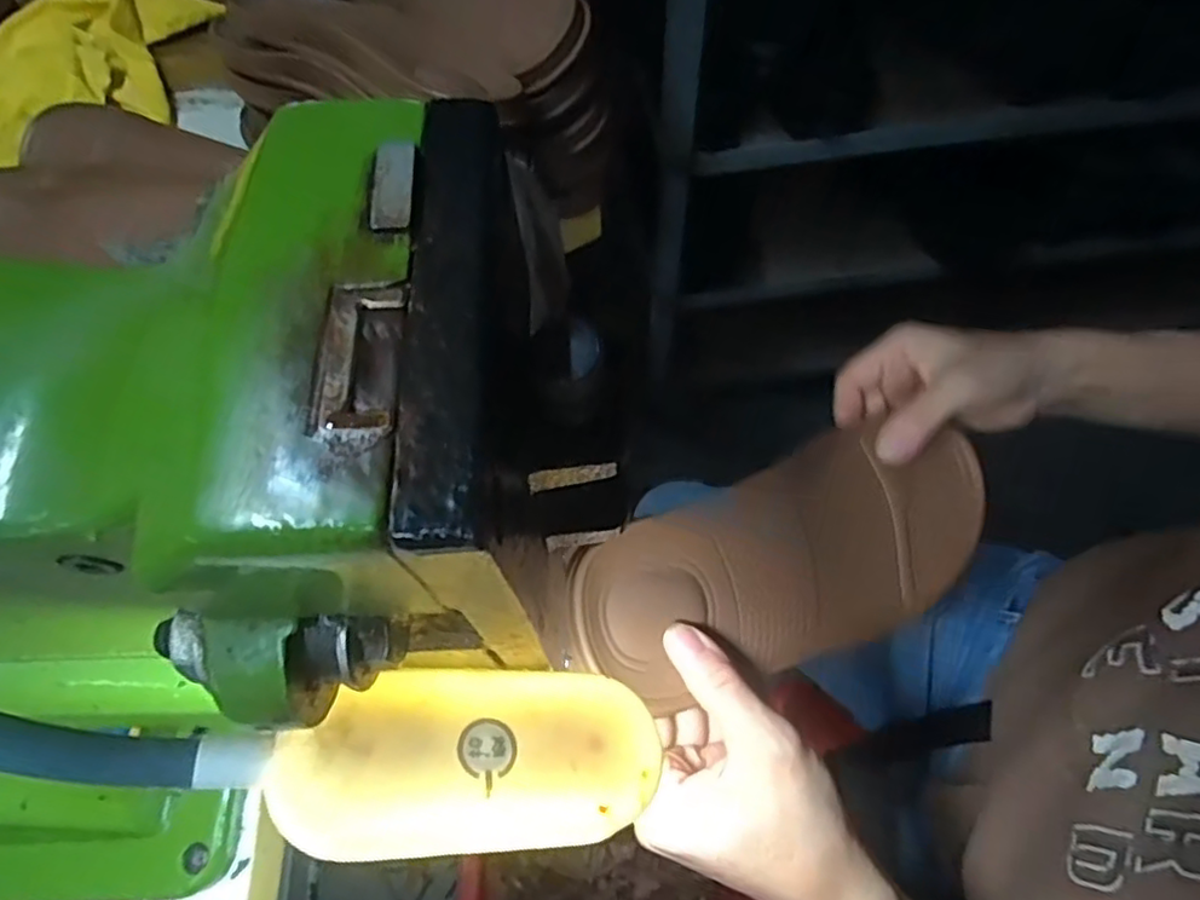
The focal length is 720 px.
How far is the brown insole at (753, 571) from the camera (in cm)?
34.8
